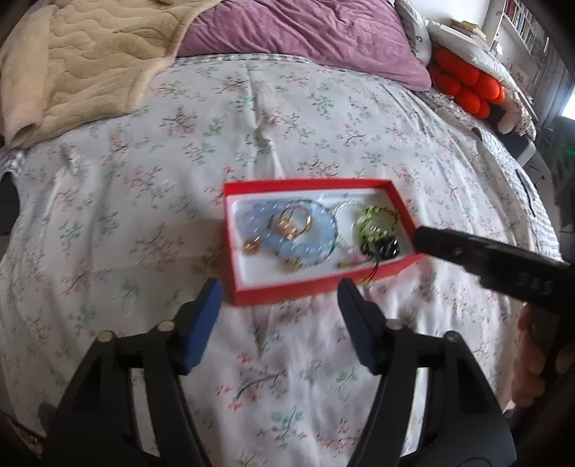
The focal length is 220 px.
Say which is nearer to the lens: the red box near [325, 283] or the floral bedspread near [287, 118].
The red box
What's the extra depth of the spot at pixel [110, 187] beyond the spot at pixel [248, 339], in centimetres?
5.8 centimeters
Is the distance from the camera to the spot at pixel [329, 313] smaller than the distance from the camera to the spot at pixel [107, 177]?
Yes
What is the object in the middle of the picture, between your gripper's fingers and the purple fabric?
An open box holding jewellery-like items
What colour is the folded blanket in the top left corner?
The folded blanket is beige.
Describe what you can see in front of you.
I see a bed covered with a pale floral sheet, with an open red-rimmed box of bracelet-like items in the middle. Purple and beige fabrics lie along the far side, and a stack of cushions or folded fabric, some of it orange-red, is at the upper right. My black gripper fingers reach in from the bottom, and a hand beside a dark cylindrical object is visible on the right.
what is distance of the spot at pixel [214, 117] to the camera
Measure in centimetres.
28.5 centimeters
